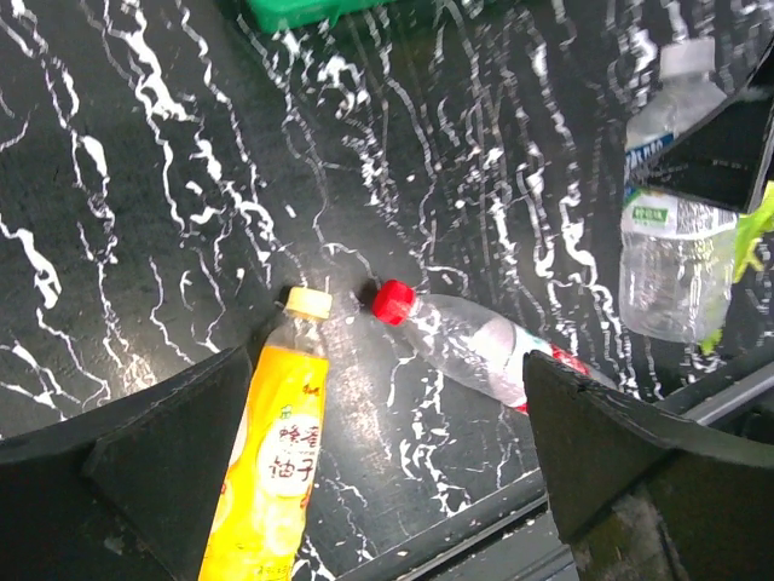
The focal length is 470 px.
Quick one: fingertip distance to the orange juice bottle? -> approx. 0.206 m
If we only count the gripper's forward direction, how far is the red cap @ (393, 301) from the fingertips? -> approx. 0.141 m
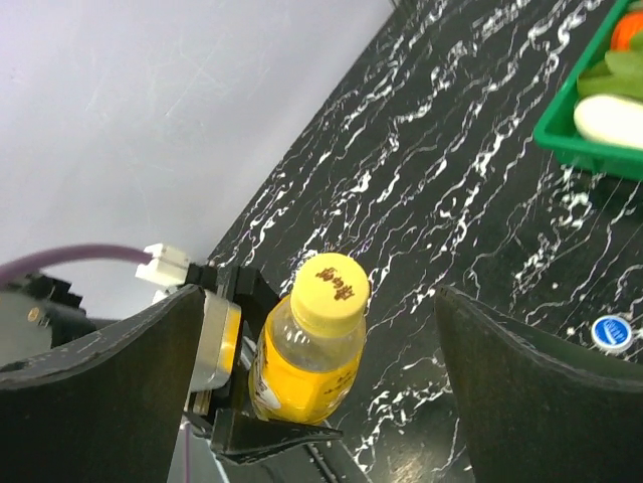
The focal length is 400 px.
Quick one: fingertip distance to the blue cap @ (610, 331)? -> approx. 0.330 m
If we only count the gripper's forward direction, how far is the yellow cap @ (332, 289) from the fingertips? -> approx. 0.005 m
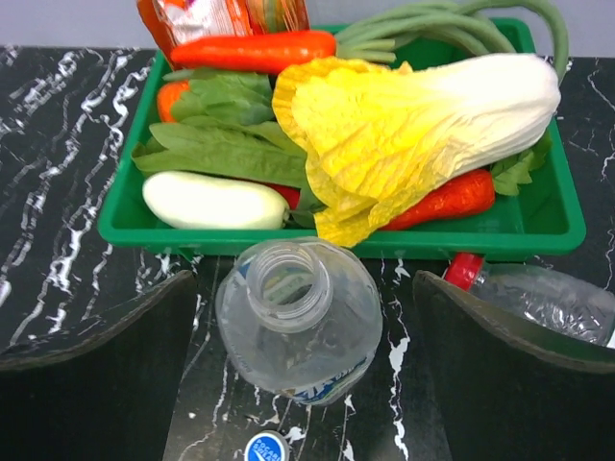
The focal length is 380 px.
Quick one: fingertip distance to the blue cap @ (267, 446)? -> approx. 0.178 m
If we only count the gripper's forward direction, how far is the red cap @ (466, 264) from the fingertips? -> approx. 0.081 m
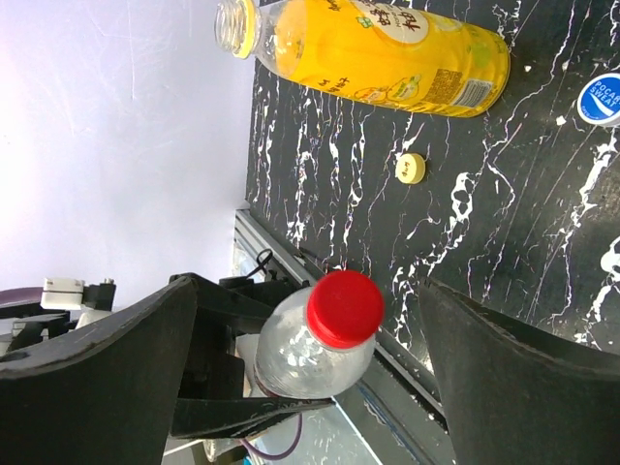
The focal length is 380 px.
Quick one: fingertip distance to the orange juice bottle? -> approx. 0.154 m
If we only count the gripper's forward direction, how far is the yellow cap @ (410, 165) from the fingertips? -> approx. 0.213 m
